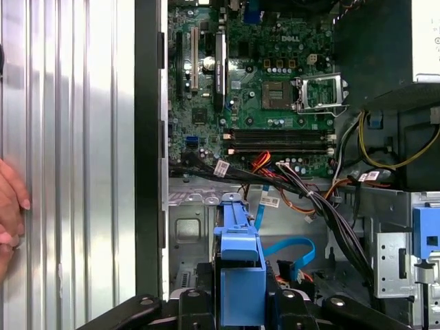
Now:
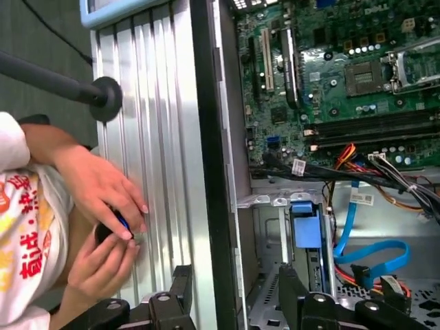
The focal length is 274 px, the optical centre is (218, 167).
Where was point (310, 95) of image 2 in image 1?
[231, 102]
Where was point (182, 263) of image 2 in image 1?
[73, 269]
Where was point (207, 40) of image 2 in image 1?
[153, 22]
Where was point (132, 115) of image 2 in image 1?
[17, 86]
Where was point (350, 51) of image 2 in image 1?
[268, 69]
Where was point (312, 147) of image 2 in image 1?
[229, 151]
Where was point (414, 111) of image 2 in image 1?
[310, 130]
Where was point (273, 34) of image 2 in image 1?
[202, 35]
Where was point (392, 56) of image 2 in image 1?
[299, 81]
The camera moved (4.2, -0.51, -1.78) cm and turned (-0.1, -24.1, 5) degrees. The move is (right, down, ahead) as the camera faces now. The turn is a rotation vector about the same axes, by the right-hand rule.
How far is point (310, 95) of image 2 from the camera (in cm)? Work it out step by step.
Match in image 1: (231, 102)
Lens distortion: small
Without the rotation = (231, 102) rotated by (0.1, 24.1, -5) degrees = (350, 88)
Parallax in x = 350 - 310 = 40 px
Pixels from centre = 350 - 218 = 132 px
Depth = (focal length × move right - pixels from centre × move ahead) / parallax = (274 × 4.2 - 132 × (-1.78)) / 40 = (1150.8 - (-234.96)) / 40 = 1385.76 / 40 = 34.6 cm
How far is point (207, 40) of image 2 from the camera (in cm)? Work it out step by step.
Match in image 1: (153, 22)
Lens distortion: small
Without the rotation = (153, 22) rotated by (0.1, 24.1, -5) degrees = (258, 25)
Parallax in x = 258 - 207 = 51 px
Pixels from centre = 258 - 218 = 40 px
Depth = (focal length × move right - pixels from centre × move ahead) / parallax = (274 × 4.2 - 40 × (-1.78)) / 51 = (1150.8 - (-71.2)) / 51 = 1222 / 51 = 24.0 cm
